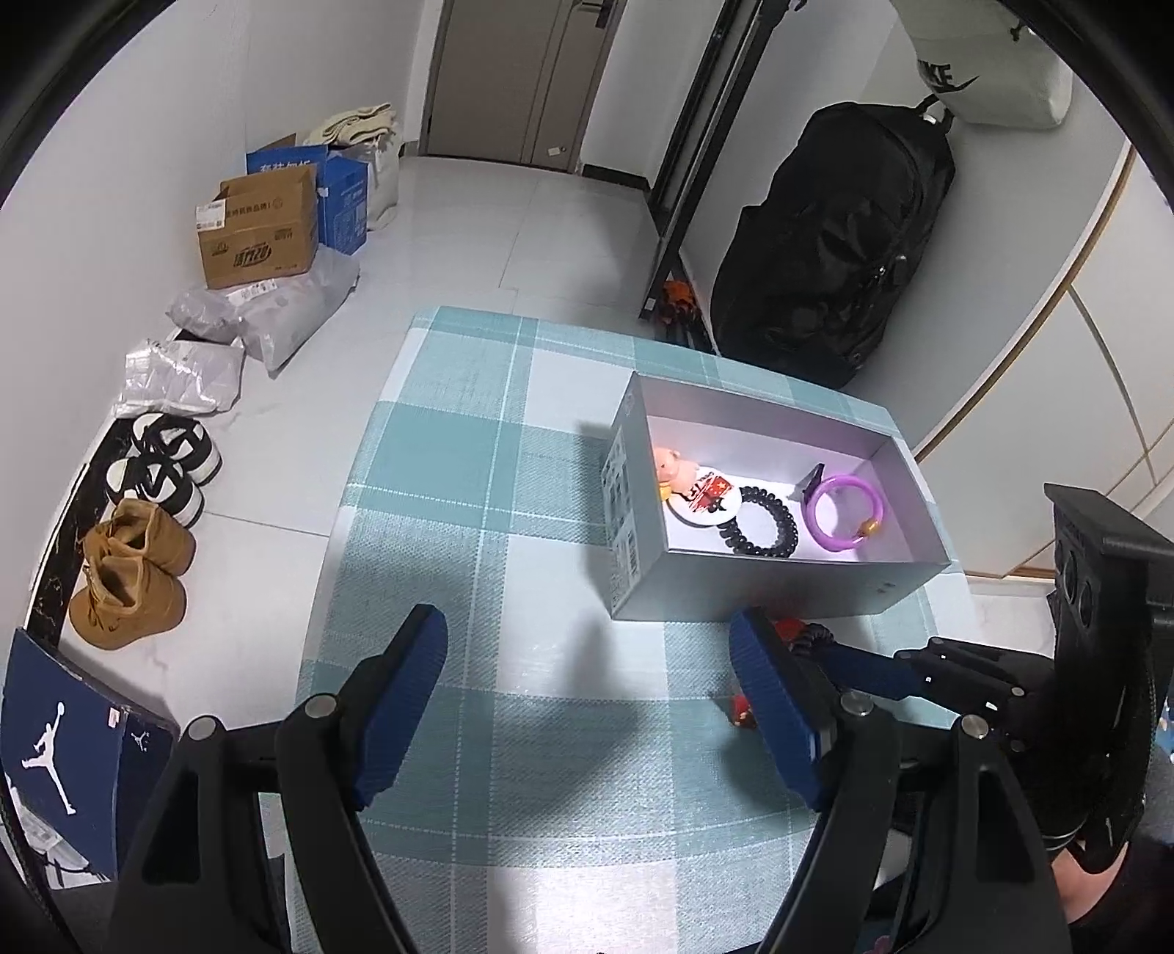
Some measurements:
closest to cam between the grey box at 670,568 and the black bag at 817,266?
The grey box
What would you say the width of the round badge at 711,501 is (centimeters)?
About 2.7 centimeters
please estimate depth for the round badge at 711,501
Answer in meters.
About 0.237 meters
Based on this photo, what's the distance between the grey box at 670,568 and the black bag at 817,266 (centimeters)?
About 45.3 centimeters
